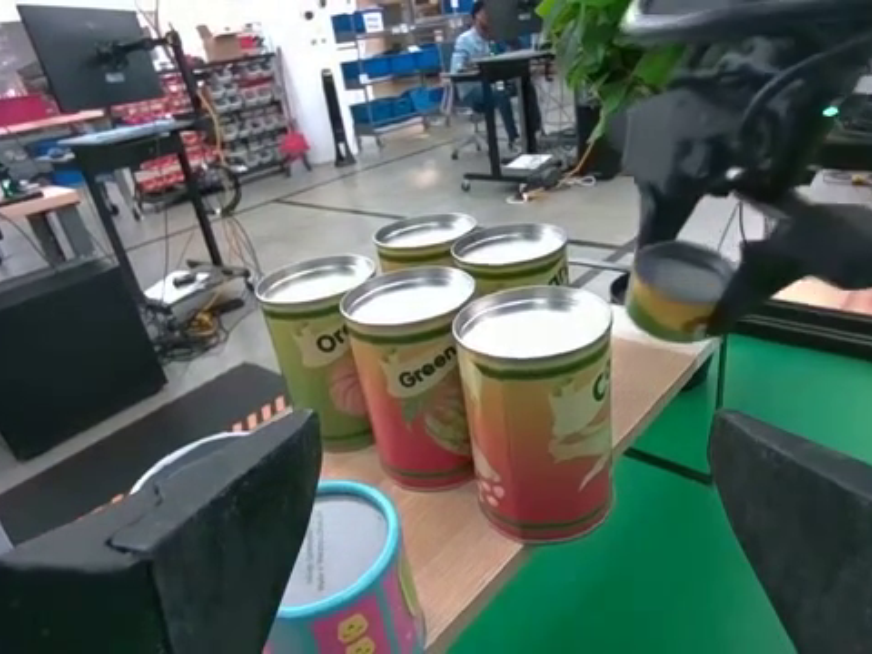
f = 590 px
<question>Left or right of the gripper: the striped can located at (347, 609)?</question>
<answer>The striped can located at (347, 609) is positioned to the gripper's left.</answer>
<question>Nearer to the end effector: the tall can located at (515, 255) or the yellow-patterned can located at (413, 242)?</question>
<answer>Of the yellow-patterned can located at (413, 242) and the tall can located at (515, 255), the manipulator's fingertips sit nearer to the tall can.</answer>
<question>Estimate how far from the lens the striped can located at (347, 609) is. Answer in meters. A rough figure will do.</question>
<answer>The z-distance from the camera to the striped can located at (347, 609) is 0.19 m.</answer>
<question>Does the hand have to go higher or lower in its camera image to point at the striped can located at (347, 609)?</question>
<answer>In image space, the end effector points at the striped can located at (347, 609) after moving down.</answer>
